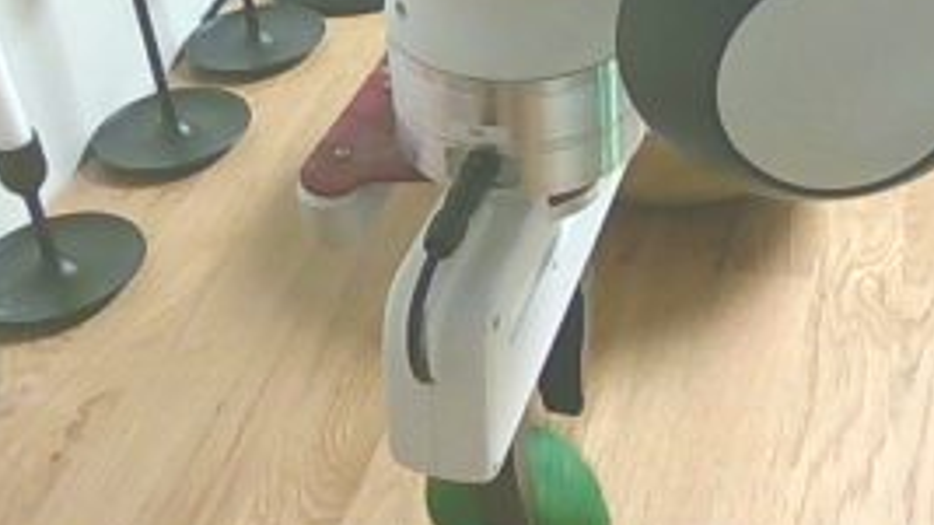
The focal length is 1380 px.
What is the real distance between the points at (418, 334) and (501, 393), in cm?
4.7
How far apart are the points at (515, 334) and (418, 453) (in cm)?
4.8
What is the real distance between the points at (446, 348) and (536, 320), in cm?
5.7
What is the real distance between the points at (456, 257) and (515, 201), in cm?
3.7
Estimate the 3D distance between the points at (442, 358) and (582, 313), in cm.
15.9
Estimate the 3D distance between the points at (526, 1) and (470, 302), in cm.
9.2
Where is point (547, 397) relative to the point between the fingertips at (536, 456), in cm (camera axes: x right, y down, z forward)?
0.4, -2.1, 1.5
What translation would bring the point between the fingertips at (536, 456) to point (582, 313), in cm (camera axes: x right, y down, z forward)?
1.9, -6.1, -0.7
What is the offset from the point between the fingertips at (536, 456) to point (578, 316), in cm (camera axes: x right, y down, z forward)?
1.8, -6.1, -1.2
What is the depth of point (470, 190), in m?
0.429
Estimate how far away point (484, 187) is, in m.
0.434
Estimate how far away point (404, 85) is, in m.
0.448
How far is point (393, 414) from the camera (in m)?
0.434
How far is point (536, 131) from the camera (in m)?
0.434
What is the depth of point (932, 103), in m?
0.324
